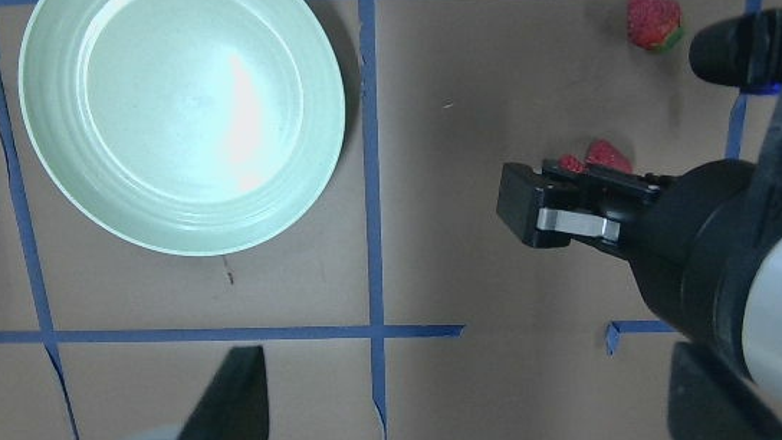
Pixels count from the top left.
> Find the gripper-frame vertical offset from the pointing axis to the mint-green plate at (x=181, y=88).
up: 51 millimetres
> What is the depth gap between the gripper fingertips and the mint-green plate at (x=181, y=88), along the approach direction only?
277 millimetres
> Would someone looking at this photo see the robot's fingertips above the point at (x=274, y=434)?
yes
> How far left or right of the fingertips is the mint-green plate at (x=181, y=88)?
left: 167 millimetres
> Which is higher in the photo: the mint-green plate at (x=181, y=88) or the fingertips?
the mint-green plate at (x=181, y=88)
